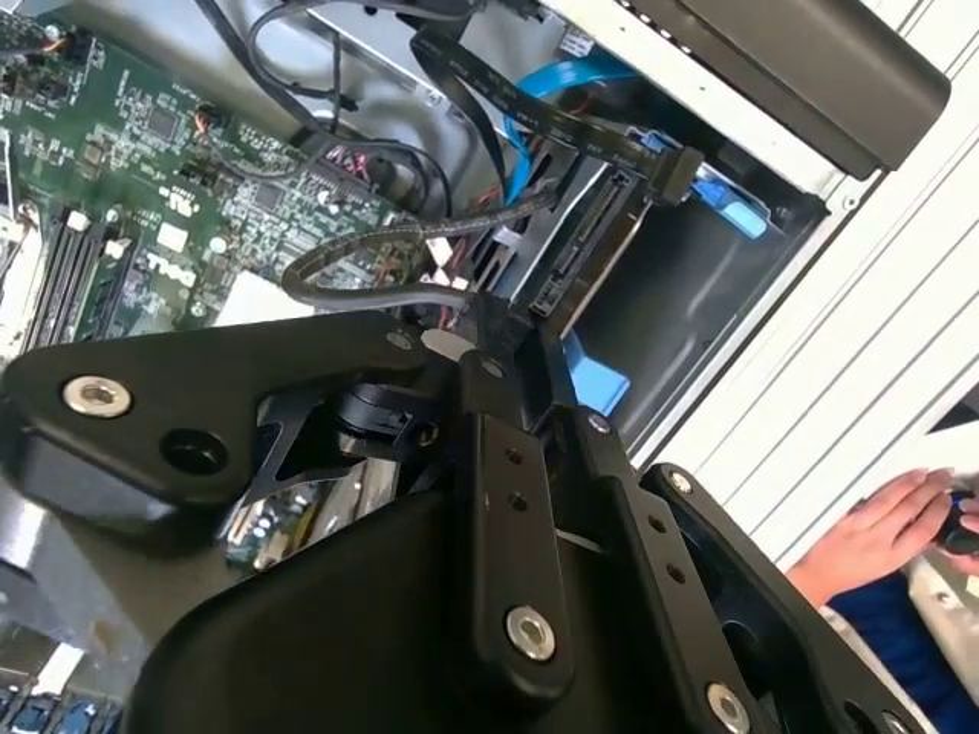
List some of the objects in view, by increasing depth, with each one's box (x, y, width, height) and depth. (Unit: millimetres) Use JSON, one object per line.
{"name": "blue cable", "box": [503, 55, 132, 150], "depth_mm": 174}
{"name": "black ribbon cable", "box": [410, 26, 254, 162], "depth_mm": 175}
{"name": "blue plastic latch", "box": [693, 177, 75, 62], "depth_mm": 194}
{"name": "blue plastic latch", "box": [564, 333, 66, 83], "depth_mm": 225}
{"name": "green circuit board", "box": [0, 14, 419, 335], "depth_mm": 321}

